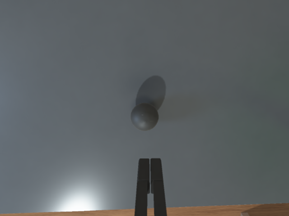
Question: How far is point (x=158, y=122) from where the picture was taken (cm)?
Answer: ~32.4 centimetres

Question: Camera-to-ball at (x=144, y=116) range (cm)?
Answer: ~28.0 centimetres

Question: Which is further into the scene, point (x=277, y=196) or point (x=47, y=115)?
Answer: point (x=277, y=196)

